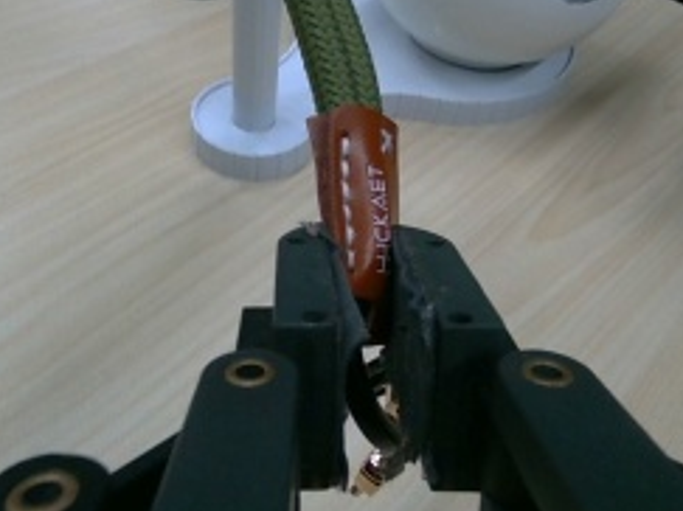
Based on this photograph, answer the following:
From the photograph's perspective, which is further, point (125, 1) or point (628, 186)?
point (125, 1)

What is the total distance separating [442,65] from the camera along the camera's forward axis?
1.047 feet

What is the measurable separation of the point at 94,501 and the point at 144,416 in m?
0.16

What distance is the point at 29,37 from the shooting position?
1.024 feet

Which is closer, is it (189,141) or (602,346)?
(602,346)

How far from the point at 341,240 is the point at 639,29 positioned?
1.291 feet

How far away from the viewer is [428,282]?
3.09 inches

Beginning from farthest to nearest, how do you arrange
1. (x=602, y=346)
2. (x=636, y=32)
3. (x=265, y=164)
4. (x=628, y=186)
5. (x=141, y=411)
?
(x=636, y=32), (x=628, y=186), (x=265, y=164), (x=602, y=346), (x=141, y=411)

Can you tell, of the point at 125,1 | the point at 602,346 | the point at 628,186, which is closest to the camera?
the point at 602,346

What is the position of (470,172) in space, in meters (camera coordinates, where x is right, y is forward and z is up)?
(0.061, 0.293, 0.040)

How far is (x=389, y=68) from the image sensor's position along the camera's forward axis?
31.1 centimetres

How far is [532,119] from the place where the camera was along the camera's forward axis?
324 millimetres

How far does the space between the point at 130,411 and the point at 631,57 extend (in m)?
0.35

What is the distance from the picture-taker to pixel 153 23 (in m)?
0.33

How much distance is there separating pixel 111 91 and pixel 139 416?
0.17m

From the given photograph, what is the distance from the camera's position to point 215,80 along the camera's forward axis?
309mm

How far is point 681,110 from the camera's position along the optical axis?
348 mm

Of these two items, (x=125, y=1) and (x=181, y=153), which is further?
(x=125, y=1)

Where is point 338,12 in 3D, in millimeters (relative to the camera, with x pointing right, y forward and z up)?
(-1, 92, 37)

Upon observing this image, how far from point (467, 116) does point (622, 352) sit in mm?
135

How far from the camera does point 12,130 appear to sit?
0.881ft

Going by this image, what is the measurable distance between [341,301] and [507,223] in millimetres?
211

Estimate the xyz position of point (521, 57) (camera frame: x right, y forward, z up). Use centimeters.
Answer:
(8.9, 30.3, 9.8)
